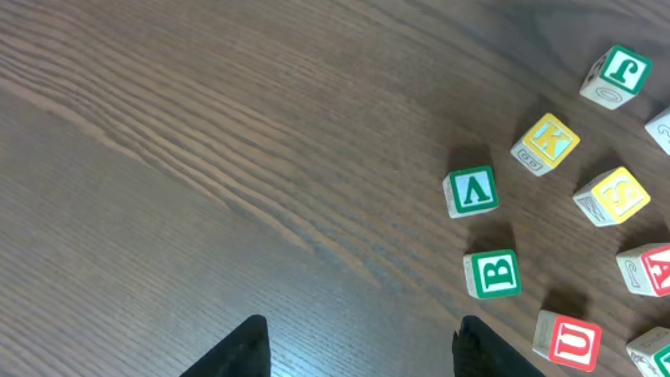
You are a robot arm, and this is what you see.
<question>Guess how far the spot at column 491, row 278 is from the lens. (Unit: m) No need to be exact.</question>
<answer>About 0.27 meters.</answer>
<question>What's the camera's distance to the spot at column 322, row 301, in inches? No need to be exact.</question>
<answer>Roughly 12 inches.</answer>
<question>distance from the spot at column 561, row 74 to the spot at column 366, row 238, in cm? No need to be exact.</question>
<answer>Around 20 centimeters.</answer>
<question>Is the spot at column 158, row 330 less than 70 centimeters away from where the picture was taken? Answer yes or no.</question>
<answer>Yes</answer>
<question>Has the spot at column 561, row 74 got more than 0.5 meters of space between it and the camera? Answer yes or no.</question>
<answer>No</answer>
